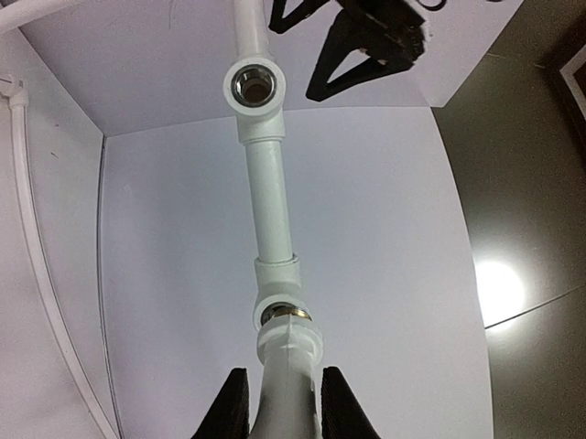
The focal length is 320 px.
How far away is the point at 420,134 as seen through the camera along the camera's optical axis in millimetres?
810

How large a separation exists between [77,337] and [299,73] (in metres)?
0.72

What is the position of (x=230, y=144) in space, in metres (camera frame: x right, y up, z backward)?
(-0.138, 0.188, -0.757)

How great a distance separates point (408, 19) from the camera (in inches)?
6.73

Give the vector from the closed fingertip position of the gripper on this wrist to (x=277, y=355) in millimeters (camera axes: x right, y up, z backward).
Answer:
(-5, 1, -16)

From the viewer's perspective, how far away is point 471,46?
576mm

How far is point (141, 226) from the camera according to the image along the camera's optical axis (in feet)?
2.25

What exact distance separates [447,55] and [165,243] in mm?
794

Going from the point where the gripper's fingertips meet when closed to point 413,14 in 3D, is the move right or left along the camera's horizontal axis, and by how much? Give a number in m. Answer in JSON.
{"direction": "right", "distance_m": 0.082}

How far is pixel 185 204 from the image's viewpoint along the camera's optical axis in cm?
70.9

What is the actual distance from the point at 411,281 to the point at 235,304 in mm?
410

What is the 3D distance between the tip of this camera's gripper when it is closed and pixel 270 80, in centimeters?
15.6

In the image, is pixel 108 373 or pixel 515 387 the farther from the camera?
pixel 515 387

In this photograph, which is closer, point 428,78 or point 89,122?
point 89,122

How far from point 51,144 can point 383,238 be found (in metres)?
0.74

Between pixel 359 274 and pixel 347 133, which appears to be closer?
pixel 359 274

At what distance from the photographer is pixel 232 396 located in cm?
7.5

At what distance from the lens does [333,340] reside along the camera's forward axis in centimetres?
65.5

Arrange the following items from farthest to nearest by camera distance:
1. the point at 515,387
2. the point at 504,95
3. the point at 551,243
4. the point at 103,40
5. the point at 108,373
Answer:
the point at 504,95 → the point at 551,243 → the point at 515,387 → the point at 108,373 → the point at 103,40

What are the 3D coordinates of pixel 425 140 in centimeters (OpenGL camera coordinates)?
(38.9, 22.4, -80.7)

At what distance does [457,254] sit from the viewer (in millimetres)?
728

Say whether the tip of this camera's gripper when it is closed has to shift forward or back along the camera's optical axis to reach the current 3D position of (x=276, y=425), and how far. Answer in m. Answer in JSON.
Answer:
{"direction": "back", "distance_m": 0.021}

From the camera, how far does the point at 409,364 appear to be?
2.127 ft

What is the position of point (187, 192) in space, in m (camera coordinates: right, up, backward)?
(-0.232, 0.065, -0.716)

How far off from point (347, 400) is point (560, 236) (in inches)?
47.67

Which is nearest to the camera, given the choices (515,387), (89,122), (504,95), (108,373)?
(108,373)

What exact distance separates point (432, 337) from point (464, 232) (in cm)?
28.8
